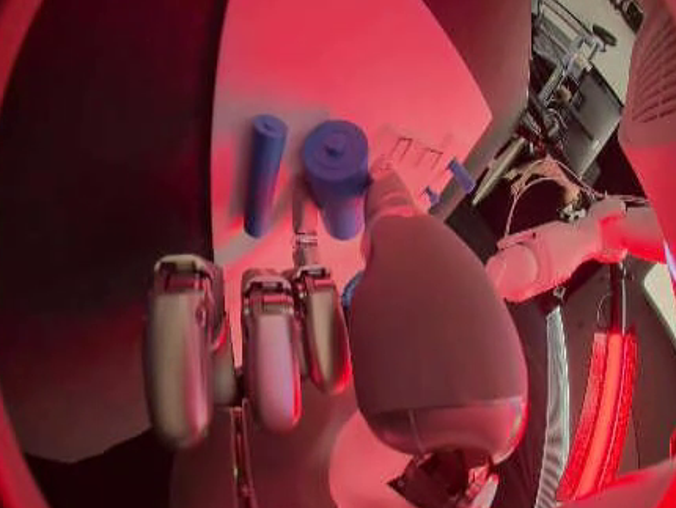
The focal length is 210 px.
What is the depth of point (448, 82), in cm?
14.4
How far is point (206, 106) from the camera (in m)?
0.06
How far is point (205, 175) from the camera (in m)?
0.08
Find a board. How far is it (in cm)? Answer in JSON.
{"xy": [341, 46], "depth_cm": 7.8}
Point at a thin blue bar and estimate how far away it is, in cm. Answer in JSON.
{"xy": [266, 172], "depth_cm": 8.0}
